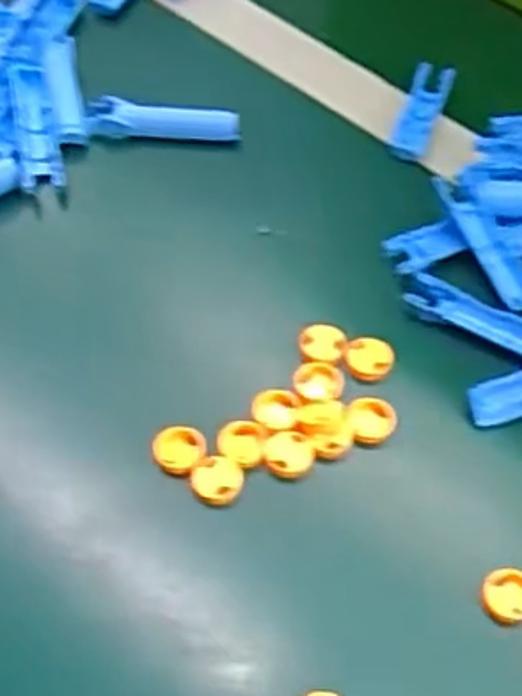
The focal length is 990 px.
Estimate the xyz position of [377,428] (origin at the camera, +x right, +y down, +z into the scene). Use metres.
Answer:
(0.051, 0.035, 0.430)

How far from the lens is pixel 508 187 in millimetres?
490

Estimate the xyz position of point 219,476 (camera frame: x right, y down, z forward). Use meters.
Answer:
(-0.016, 0.053, 0.417)

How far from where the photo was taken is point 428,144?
1.720ft

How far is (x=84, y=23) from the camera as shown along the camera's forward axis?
601 mm

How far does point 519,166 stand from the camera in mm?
506

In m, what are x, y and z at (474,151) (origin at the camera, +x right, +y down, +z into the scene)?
(0.114, -0.105, 0.514)

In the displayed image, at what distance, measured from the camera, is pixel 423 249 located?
18.99 inches

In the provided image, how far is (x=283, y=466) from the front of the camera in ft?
1.372

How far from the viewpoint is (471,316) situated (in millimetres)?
458

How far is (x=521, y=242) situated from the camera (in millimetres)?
481

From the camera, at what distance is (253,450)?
42.6 cm
